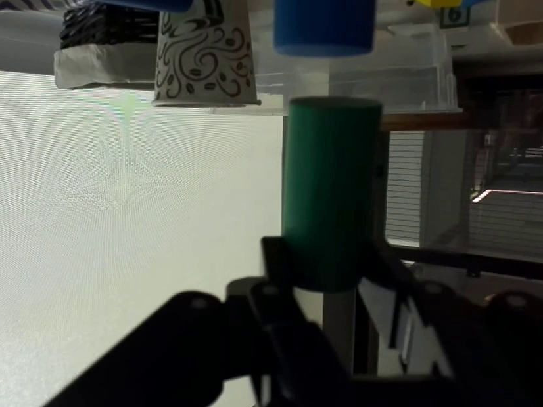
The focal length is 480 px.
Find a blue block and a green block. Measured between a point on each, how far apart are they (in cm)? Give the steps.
Blue block: pixel (325, 19), depth ≈ 13.2 cm
Green block: pixel (331, 183), depth ≈ 14.4 cm
Offset across the image ≈ 4.4 cm
Depth offset = 14.4 - 13.2 = 1.2 cm
Distance = sqrt(offset across the image^2 + depth offset^2) = sqrt(4.4^2 + 1.2^2) = 4.6 cm
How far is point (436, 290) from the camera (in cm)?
12.7
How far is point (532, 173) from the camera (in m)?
1.28
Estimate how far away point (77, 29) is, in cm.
48.7
